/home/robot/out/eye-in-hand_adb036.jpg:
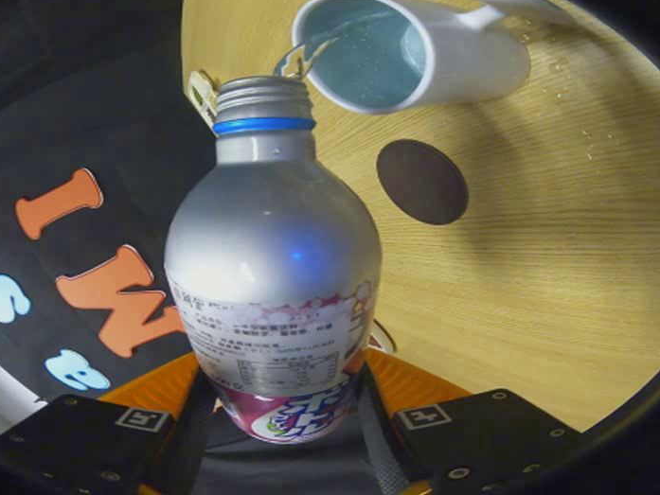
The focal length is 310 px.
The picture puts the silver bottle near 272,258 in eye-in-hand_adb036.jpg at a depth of 3 inches.
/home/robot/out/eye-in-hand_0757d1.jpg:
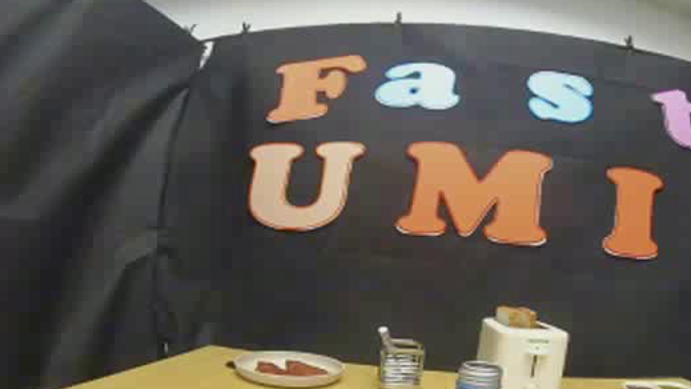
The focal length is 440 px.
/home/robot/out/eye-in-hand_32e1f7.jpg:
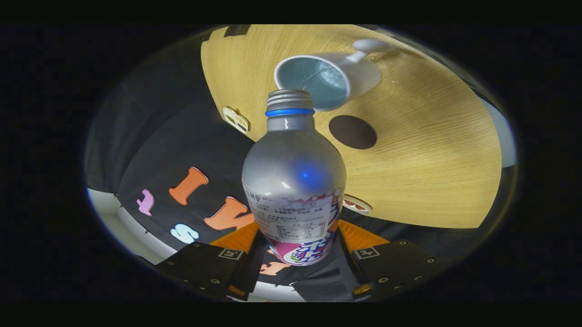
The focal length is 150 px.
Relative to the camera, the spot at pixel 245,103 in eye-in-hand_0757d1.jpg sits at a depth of 41 inches.
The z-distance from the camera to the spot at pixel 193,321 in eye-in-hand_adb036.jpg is 3 inches.
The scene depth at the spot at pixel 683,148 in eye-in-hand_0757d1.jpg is 31 inches.
